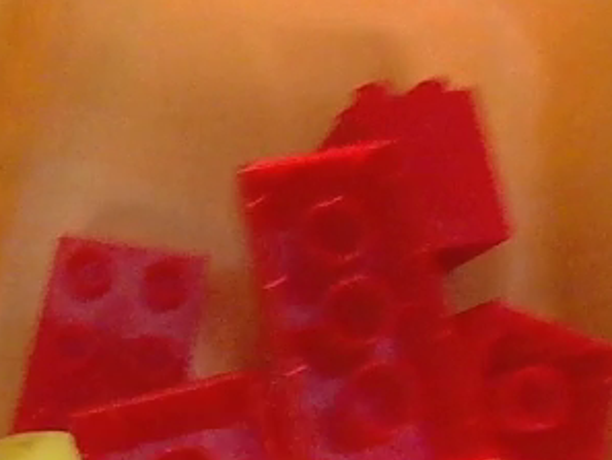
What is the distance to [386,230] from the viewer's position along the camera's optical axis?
156mm

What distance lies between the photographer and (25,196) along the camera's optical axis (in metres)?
0.194

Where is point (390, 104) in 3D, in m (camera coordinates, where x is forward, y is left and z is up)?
(0.189, -0.020, 0.029)

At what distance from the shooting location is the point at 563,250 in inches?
8.29

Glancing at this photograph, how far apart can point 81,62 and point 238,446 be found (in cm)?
10.7

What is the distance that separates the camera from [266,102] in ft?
0.705

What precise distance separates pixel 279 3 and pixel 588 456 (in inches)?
5.48

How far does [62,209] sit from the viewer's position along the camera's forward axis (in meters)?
0.196

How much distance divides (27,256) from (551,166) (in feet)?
0.446

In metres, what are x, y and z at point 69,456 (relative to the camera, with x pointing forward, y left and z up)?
(0.098, 0.027, -0.026)

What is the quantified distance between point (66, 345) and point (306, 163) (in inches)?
2.40

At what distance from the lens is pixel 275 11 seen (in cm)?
22.2

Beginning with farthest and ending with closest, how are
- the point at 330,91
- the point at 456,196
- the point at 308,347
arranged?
the point at 330,91, the point at 456,196, the point at 308,347

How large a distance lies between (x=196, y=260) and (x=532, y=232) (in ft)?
0.307

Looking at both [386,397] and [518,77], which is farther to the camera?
[518,77]

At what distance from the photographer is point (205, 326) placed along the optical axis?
0.196 m

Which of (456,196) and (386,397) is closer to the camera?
(386,397)

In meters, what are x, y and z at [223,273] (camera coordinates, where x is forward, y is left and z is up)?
(0.201, 0.019, -0.010)

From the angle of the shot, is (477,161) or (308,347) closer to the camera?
(308,347)

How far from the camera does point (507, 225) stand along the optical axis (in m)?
0.186

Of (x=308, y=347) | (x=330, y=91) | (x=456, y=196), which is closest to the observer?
(x=308, y=347)

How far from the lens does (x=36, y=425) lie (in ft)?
0.539
